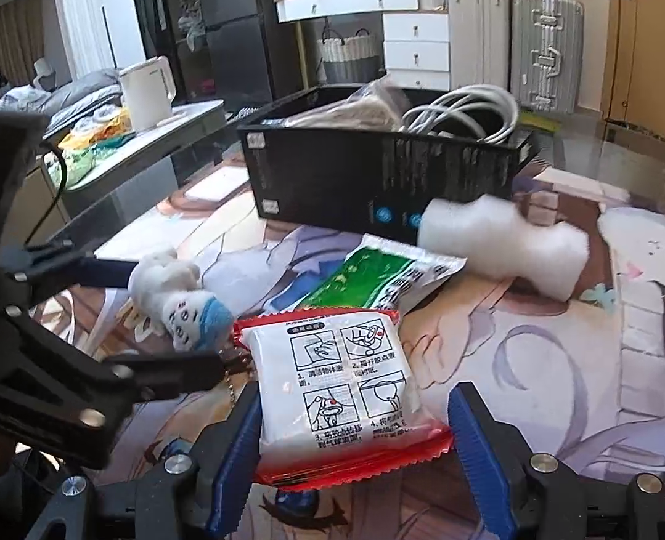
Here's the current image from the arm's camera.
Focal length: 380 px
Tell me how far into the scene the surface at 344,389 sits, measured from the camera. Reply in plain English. It's 10.6 centimeters away.
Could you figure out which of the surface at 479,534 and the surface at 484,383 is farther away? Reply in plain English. The surface at 484,383, I'd say.
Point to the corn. No corn in view, so I can't say.
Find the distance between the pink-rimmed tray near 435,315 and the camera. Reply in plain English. I can't find the pink-rimmed tray in this picture.
